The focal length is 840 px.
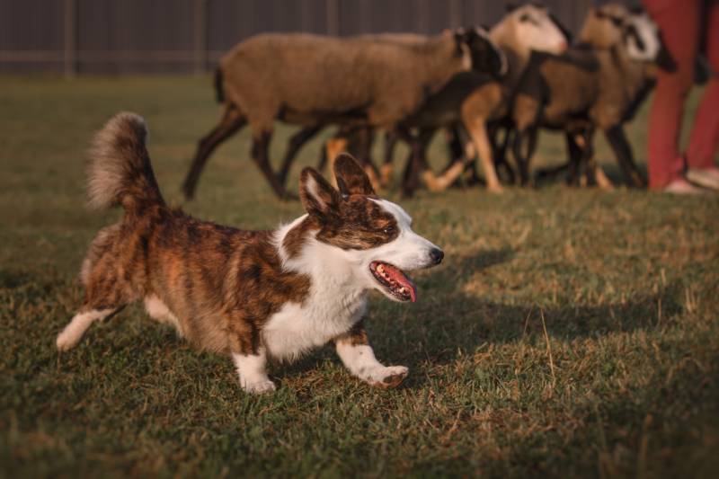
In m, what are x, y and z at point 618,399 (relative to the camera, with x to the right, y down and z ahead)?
(1.05, 0.65, 3.39)

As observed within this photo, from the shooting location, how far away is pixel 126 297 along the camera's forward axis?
14.3ft

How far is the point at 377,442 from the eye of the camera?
10.9ft

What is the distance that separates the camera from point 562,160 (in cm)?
1343

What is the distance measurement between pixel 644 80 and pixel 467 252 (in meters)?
5.76

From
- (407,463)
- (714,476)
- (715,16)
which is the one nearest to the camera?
(714,476)

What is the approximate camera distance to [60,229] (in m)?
7.56

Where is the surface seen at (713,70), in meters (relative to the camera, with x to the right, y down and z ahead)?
(3.68, -1.76, 8.75)

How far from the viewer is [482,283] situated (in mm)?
5684

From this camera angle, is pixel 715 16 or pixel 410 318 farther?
pixel 715 16

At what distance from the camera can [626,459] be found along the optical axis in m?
2.73

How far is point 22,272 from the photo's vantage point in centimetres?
577

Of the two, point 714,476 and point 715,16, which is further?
point 715,16

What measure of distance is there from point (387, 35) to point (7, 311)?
7382 millimetres

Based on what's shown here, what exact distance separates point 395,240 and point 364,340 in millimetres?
562

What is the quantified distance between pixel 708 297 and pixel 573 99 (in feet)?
18.0

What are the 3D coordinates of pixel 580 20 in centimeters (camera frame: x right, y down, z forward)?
(634, -630, 2414)

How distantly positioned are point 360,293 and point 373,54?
631cm

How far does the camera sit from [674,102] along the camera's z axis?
8.81 meters

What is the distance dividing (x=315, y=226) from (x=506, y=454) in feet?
4.52

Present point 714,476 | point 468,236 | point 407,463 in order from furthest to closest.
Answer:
point 468,236
point 407,463
point 714,476

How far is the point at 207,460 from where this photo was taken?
2.96 metres

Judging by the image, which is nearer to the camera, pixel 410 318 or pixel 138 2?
pixel 410 318
